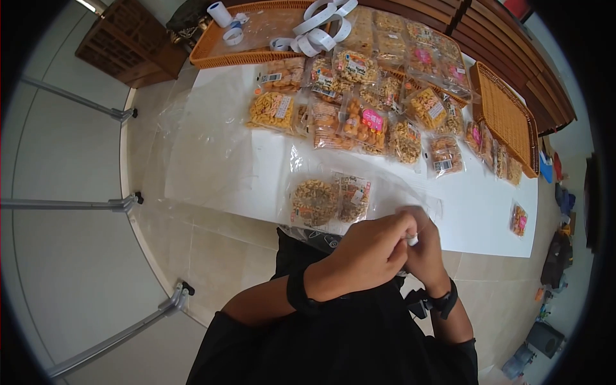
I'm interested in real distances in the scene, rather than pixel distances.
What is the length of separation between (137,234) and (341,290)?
1764 mm

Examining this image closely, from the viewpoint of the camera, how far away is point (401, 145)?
299 mm

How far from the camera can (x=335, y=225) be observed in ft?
1.04

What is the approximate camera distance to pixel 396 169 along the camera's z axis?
339 millimetres

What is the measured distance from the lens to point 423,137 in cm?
33.4

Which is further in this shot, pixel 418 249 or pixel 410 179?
pixel 410 179

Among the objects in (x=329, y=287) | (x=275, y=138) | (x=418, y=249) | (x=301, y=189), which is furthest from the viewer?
(x=275, y=138)

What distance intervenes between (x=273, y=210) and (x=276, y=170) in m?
0.07

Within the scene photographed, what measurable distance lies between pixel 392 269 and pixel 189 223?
51.46 inches

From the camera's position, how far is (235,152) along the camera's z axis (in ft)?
1.23

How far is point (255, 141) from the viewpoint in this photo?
1.225 feet

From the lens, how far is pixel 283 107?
1.031 ft

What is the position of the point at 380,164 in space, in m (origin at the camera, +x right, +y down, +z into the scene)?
(0.157, -0.072, 0.344)

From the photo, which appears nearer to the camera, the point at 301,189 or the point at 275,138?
the point at 301,189

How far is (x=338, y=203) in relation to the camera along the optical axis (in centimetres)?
31.4

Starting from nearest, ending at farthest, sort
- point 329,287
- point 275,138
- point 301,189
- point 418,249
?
point 329,287, point 418,249, point 301,189, point 275,138

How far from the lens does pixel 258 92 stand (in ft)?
1.04

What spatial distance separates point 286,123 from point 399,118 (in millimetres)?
216

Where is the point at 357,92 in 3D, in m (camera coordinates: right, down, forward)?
(0.104, -0.191, 0.293)

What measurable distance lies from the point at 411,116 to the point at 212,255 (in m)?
1.26

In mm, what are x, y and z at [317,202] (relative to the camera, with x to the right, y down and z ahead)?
(33, 1, 323)

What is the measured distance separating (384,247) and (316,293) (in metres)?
0.10
